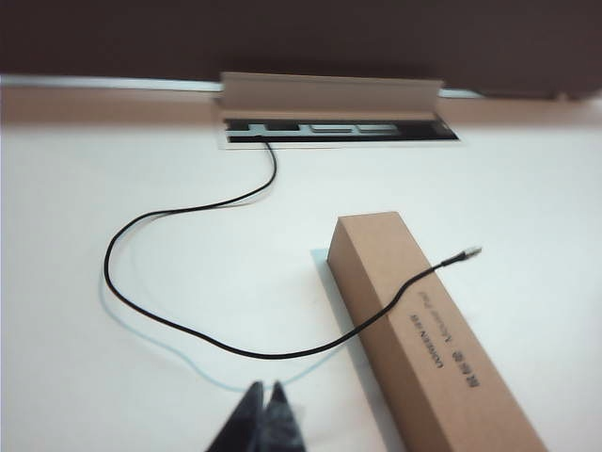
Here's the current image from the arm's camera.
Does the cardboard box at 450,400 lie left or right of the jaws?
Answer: That's right.
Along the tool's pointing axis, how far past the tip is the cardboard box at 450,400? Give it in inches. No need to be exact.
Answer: Roughly 5in.
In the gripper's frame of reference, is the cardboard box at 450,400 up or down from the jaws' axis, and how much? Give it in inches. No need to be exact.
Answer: You'd move 7in down.
